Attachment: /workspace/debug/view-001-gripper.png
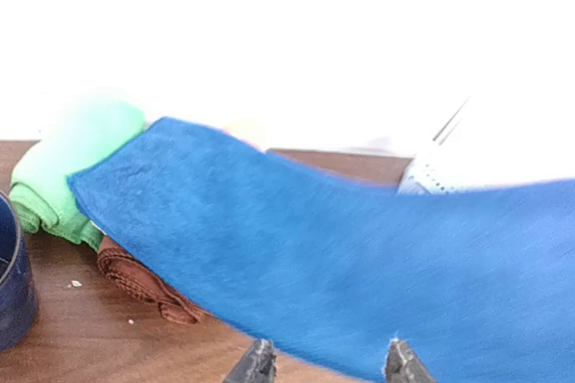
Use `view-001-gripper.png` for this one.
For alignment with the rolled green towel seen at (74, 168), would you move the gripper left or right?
left
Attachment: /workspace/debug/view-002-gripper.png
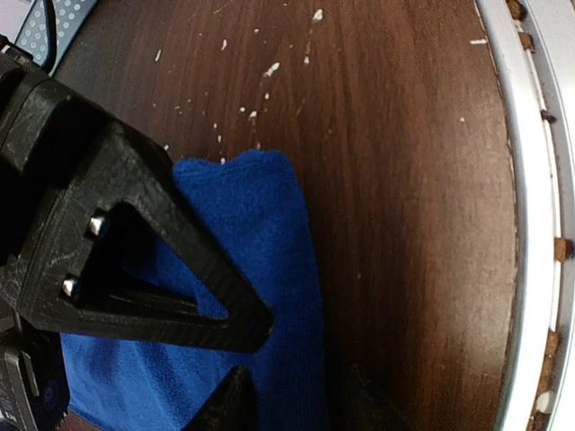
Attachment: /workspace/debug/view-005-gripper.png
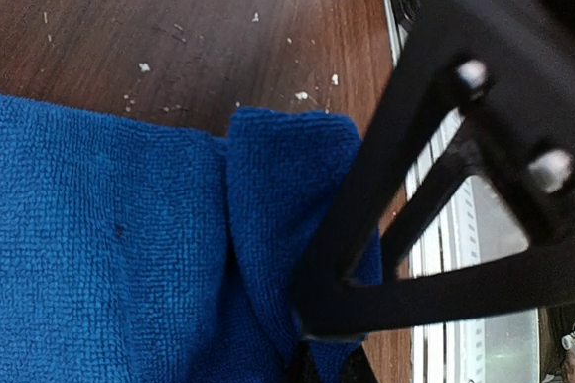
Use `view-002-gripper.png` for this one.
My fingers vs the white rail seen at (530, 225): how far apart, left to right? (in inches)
2.8 in to the right
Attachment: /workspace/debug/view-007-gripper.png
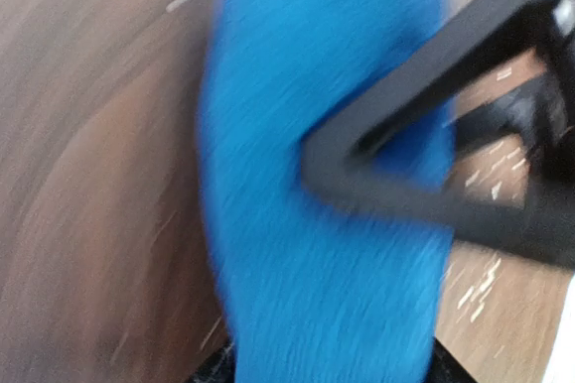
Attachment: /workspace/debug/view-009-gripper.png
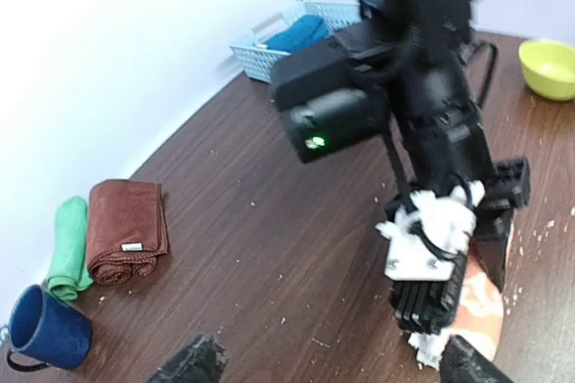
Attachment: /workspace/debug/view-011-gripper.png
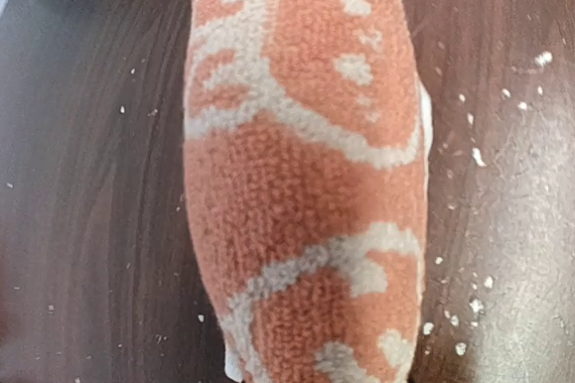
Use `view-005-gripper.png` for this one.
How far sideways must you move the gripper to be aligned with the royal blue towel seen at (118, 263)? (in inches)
1.7 in to the left
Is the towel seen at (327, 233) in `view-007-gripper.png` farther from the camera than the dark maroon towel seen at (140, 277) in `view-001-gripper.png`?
nope
